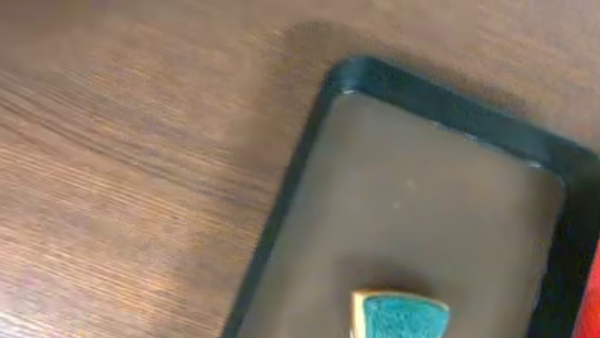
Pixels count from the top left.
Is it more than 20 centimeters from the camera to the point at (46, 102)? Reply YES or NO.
YES

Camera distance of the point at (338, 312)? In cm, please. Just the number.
29.7

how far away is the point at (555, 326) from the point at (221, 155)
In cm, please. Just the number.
23.1

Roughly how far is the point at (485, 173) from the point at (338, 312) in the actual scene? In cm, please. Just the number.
13.4

